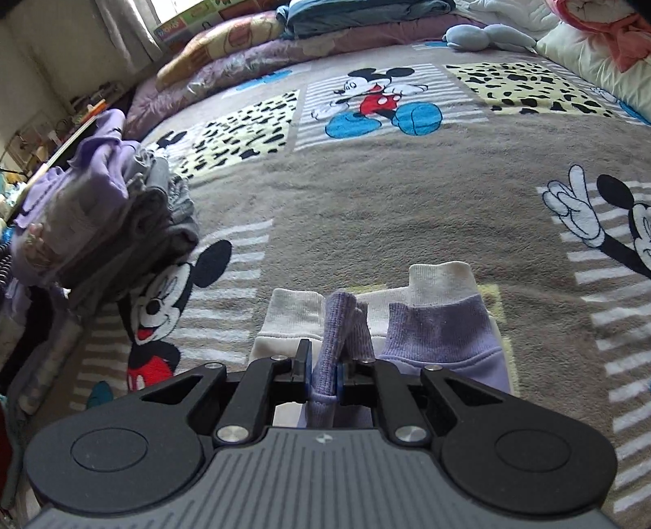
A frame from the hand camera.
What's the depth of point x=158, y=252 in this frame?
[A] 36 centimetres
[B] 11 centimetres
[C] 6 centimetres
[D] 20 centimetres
[A]
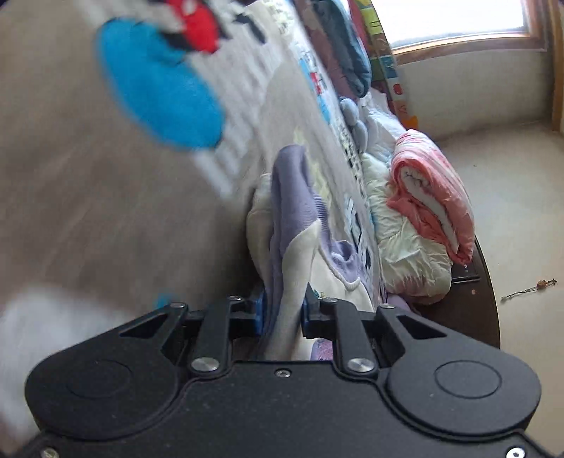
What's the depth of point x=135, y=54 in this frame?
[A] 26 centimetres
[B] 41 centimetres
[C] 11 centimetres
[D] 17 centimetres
[C]
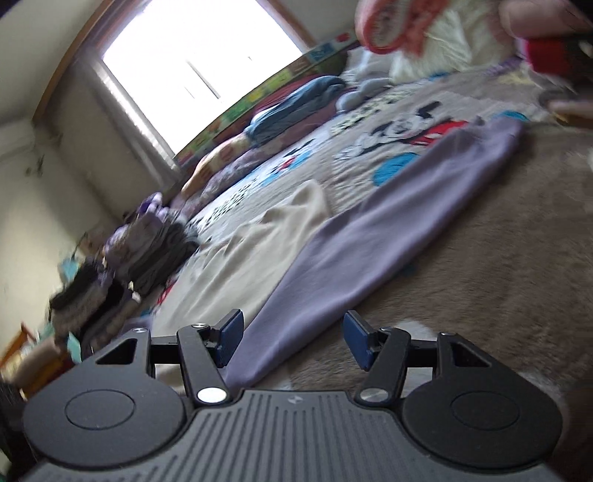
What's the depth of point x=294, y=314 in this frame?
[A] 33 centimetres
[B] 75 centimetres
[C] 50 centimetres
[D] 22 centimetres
[D]
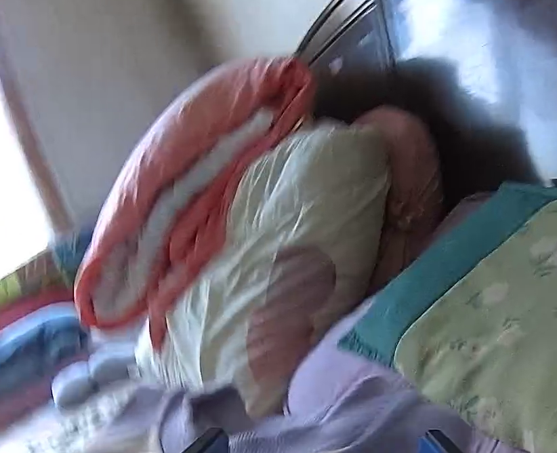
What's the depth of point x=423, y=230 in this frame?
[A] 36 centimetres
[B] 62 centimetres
[B]
